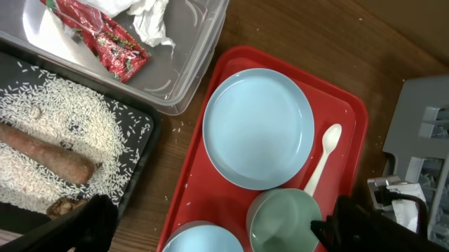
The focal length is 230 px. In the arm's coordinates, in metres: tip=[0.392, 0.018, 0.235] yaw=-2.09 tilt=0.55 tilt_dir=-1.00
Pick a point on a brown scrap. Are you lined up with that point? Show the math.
Brown scrap: at (66, 205)
Where the gripper would land: (178, 154)
Gap right in the image ~ -0.138 m
Gap up in the image ~ -0.061 m
Image right, in the arm's axes = (cos(yaw), sin(yaw)) = (cos(-2.09), sin(-2.09)) = (-0.496, -0.868)
Image up, in the arm's axes = (-sin(yaw), cos(yaw)) = (0.868, -0.496)
Move = gap right * image right + gap up * image up = -0.138 * (-0.496, -0.868) + (-0.061) * (0.868, -0.496) = (0.016, 0.150) m
Target = tip + move = (0.392, 0.018) + (0.016, 0.150) = (0.408, 0.168) m
Distance to move = sqrt(0.016**2 + 0.150**2) = 0.151 m
Lined up (within 0.02 m)? 0.151 >= 0.02, so no
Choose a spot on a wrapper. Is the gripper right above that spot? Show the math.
Wrapper: at (106, 38)
Where the gripper would land: (178, 154)
Gap right in the image ~ -0.093 m
Gap up in the image ~ 0.149 m
Image right, in the arm's axes = (cos(yaw), sin(yaw)) = (cos(-2.09), sin(-2.09)) = (-0.496, -0.868)
Image up, in the arm's axes = (-sin(yaw), cos(yaw)) = (0.868, -0.496)
Move = gap right * image right + gap up * image up = -0.093 * (-0.496, -0.868) + 0.149 * (0.868, -0.496) = (0.175, 0.007) m
Target = tip + move = (0.392, 0.018) + (0.175, 0.007) = (0.567, 0.025) m
Distance to move = sqrt(0.175**2 + 0.007**2) = 0.175 m
Lined up (within 0.02 m)? 0.175 >= 0.02, so no
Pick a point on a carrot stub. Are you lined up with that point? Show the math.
Carrot stub: at (42, 157)
Where the gripper would land: (178, 154)
Gap right in the image ~ -0.157 m
Gap up in the image ~ 0.000 m
Image right, in the arm's axes = (cos(yaw), sin(yaw)) = (cos(-2.09), sin(-2.09)) = (-0.496, -0.868)
Image up, in the arm's axes = (-sin(yaw), cos(yaw)) = (0.868, -0.496)
Move = gap right * image right + gap up * image up = -0.157 * (-0.496, -0.868) + 0.000 * (0.868, -0.496) = (0.078, 0.136) m
Target = tip + move = (0.392, 0.018) + (0.078, 0.136) = (0.470, 0.154) m
Distance to move = sqrt(0.078**2 + 0.136**2) = 0.157 m
Lined up (within 0.02 m)? 0.157 >= 0.02, so no
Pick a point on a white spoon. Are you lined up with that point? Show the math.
White spoon: at (323, 157)
Where the gripper would land: (178, 154)
Gap right in the image ~ 0.243 m
Gap up in the image ~ -0.011 m
Image right, in the arm's axes = (cos(yaw), sin(yaw)) = (cos(-2.09), sin(-2.09)) = (-0.496, -0.868)
Image up, in the arm's axes = (-sin(yaw), cos(yaw)) = (0.868, -0.496)
Move = gap right * image right + gap up * image up = 0.243 * (-0.496, -0.868) + (-0.011) * (0.868, -0.496) = (-0.130, -0.205) m
Target = tip + move = (0.392, 0.018) + (-0.130, -0.205) = (0.262, -0.187) m
Distance to move = sqrt((-0.130)**2 + (-0.205)**2) = 0.243 m
Lined up (within 0.02 m)? 0.243 >= 0.02, so no
